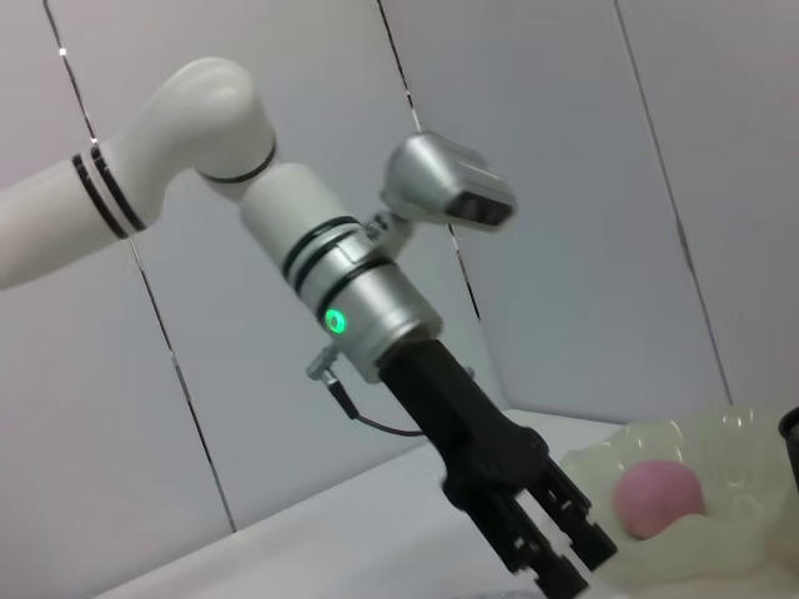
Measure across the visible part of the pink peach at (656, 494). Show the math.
Real size: about 6.5 cm
Opposite edges: (615, 513), (696, 477)
Size in pixels = sqrt((696 - 615)^2 + (513 - 477)^2) = 89 px
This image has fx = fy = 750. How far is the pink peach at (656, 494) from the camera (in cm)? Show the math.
Distance from the camera = focal length * real size / size in pixels = 750 * 6.5 / 89 = 54.8 cm
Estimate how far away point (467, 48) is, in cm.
89.0
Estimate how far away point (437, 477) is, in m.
0.88
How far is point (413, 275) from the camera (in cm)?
103.7
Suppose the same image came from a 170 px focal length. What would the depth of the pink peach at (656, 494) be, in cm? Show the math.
Distance from the camera = focal length * real size / size in pixels = 170 * 6.5 / 89 = 12.4 cm
